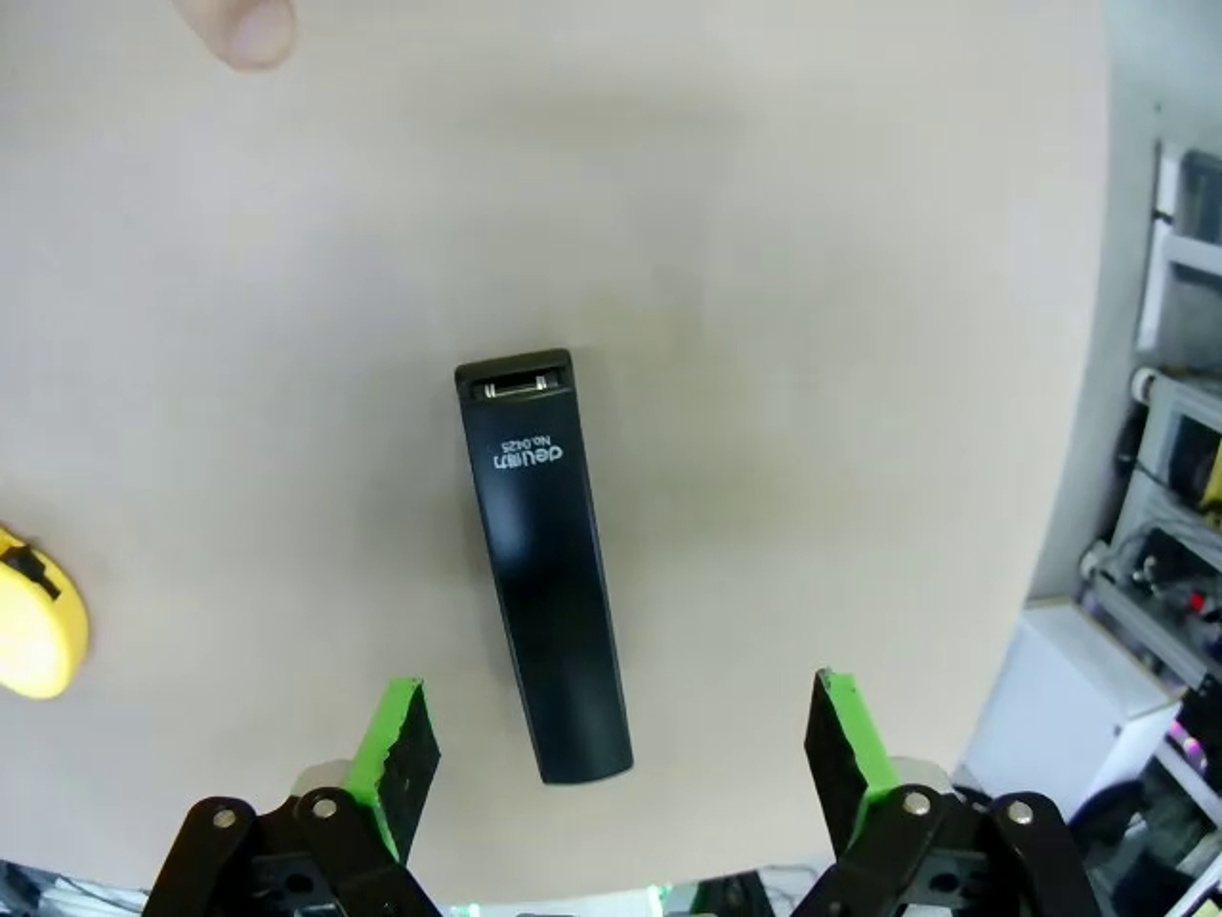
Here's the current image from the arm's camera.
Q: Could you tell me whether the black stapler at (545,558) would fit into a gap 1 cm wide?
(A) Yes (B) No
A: (B) No
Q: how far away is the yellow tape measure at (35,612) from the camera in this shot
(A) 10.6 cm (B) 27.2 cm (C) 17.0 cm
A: (C) 17.0 cm
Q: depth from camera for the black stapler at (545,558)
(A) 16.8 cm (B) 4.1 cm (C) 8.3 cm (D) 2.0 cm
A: (A) 16.8 cm
